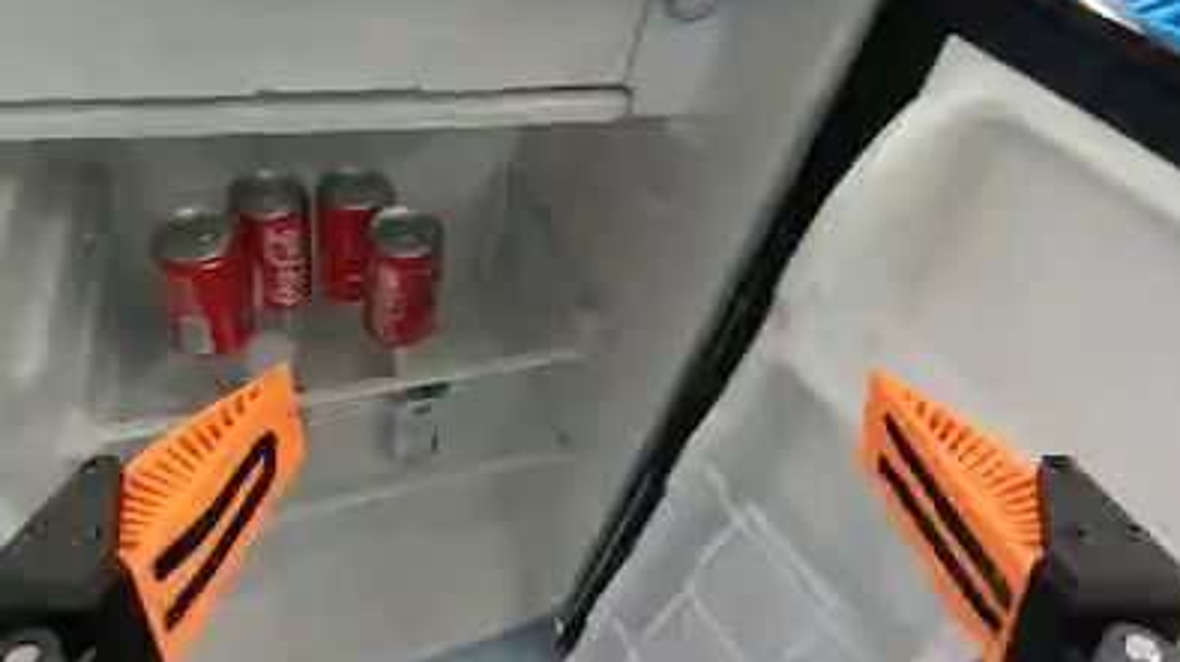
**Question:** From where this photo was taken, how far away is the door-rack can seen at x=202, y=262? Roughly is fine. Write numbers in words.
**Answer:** Four hundred sixty-nine millimetres

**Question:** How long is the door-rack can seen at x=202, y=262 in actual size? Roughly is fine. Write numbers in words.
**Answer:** One hundred five millimetres

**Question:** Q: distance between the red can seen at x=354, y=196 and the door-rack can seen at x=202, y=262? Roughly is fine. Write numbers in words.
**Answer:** One hundred seventeen millimetres

